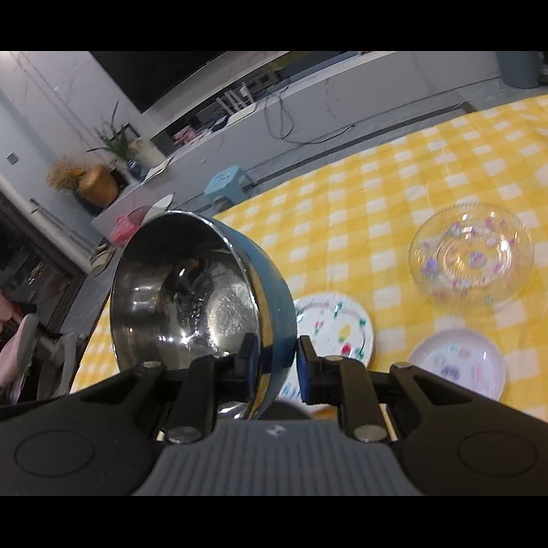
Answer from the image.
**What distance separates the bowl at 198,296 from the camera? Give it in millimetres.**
185

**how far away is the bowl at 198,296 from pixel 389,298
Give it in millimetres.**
232

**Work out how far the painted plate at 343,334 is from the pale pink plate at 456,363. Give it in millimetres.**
128

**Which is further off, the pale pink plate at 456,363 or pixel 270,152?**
pixel 270,152

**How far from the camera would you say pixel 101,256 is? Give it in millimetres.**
2366

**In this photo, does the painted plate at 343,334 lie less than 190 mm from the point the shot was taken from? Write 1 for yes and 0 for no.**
0

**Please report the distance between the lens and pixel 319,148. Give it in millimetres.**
1573

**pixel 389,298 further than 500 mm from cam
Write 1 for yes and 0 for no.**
0

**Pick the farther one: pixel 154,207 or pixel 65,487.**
pixel 154,207

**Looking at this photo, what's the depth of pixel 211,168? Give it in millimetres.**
1873

